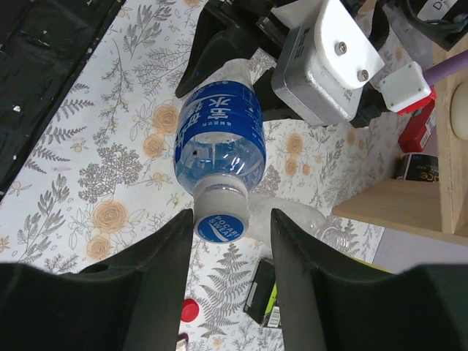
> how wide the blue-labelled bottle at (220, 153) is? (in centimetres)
5.8 cm
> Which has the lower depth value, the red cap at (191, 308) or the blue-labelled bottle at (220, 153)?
the blue-labelled bottle
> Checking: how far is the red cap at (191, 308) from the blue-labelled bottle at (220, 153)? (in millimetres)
333 mm
